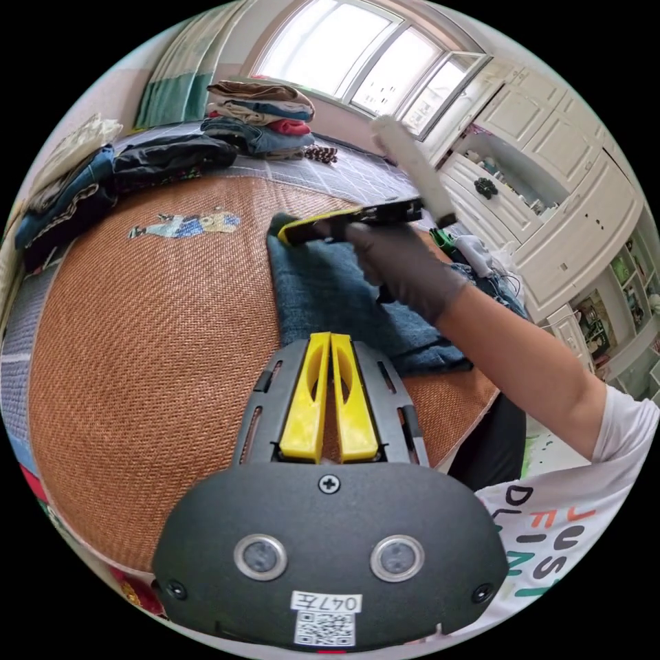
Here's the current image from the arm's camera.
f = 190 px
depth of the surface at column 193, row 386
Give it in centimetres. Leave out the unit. 19.6
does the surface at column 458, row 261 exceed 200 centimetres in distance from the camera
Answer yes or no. no
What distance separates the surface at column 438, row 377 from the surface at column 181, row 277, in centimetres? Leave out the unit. 53.1
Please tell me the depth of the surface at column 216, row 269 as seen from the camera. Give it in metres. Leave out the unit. 0.290
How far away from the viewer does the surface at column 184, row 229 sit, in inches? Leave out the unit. 11.7
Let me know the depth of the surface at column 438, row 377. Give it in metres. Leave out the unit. 0.381
